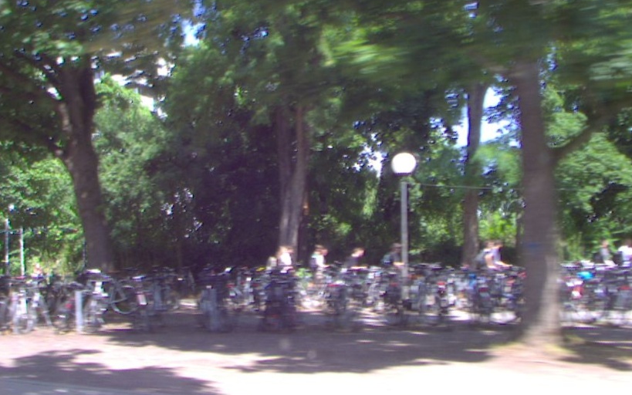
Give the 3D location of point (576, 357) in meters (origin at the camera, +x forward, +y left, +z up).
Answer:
(9.19, -3.10, -1.85)

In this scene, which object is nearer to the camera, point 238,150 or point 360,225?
point 238,150

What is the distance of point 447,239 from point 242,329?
2304cm

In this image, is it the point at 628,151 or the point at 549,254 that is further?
the point at 628,151

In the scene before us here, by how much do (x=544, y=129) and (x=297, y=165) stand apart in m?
16.5

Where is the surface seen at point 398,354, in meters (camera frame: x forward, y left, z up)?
(10.06, -1.08, -2.02)

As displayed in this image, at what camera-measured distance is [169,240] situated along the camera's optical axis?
36194 mm

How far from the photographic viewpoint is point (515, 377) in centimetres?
825

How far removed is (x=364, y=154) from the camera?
35549 millimetres

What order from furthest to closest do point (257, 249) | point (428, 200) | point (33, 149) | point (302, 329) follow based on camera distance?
1. point (428, 200)
2. point (257, 249)
3. point (33, 149)
4. point (302, 329)

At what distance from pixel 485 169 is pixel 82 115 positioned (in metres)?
15.7

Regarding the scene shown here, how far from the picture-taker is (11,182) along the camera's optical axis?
111ft

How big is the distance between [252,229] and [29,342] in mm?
17368

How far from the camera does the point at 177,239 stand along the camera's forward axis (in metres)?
30.3

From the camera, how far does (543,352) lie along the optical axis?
30.6ft

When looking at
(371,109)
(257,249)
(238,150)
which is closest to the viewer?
(371,109)

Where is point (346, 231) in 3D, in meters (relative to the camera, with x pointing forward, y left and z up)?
(38.63, -1.51, -1.65)

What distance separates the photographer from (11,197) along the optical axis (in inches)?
1329

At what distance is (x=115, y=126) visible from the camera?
30111 mm

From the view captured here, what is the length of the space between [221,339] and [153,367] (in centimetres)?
292

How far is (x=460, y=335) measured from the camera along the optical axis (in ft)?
42.5

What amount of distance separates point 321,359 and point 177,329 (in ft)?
17.6
